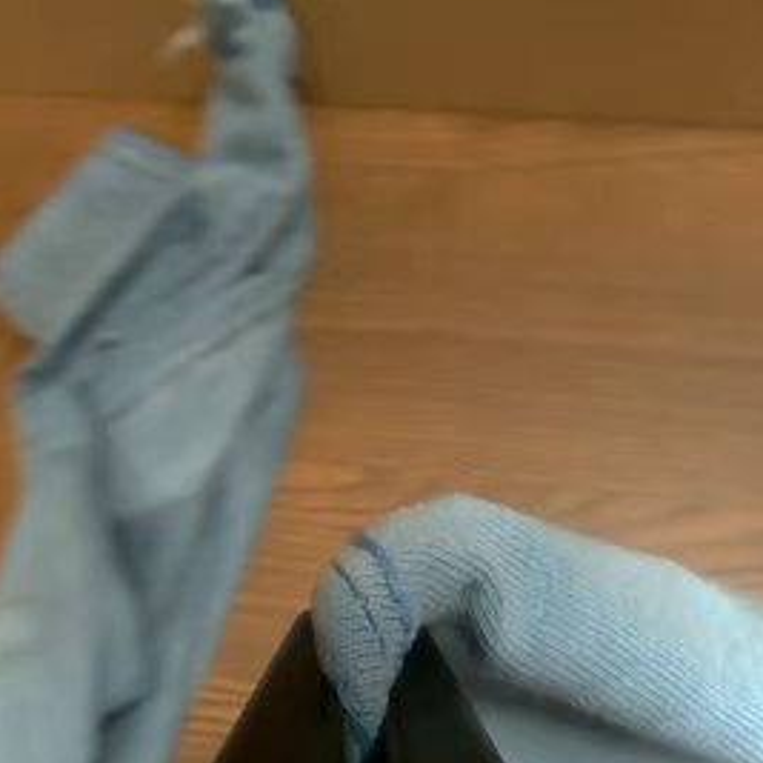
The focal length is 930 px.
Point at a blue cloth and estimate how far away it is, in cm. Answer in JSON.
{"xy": [150, 270], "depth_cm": 55.6}
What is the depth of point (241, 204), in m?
0.536
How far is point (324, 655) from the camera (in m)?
0.081
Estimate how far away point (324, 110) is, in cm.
63.8
